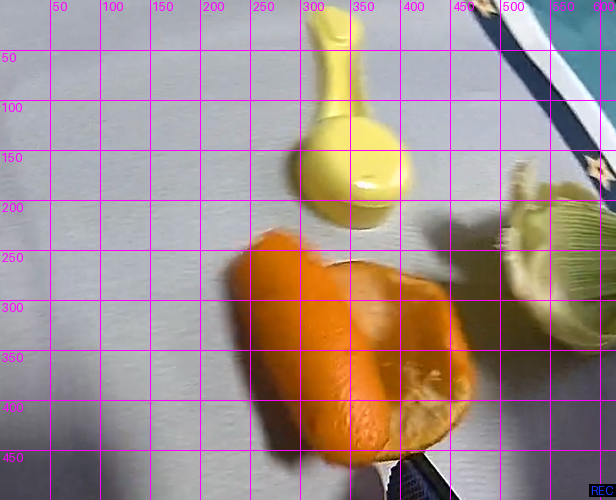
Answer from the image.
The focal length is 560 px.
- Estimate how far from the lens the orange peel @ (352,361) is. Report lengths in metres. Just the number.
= 0.111
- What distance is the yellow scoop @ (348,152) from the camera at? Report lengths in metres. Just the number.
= 0.146
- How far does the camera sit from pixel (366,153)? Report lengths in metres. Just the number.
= 0.148
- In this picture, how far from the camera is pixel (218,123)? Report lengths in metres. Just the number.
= 0.156
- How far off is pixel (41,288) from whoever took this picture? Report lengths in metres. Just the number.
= 0.119
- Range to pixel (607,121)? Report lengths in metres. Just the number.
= 0.228
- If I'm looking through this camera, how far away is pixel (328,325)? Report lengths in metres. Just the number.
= 0.114
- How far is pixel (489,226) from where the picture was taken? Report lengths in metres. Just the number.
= 0.171
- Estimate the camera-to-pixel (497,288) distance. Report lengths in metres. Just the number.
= 0.160
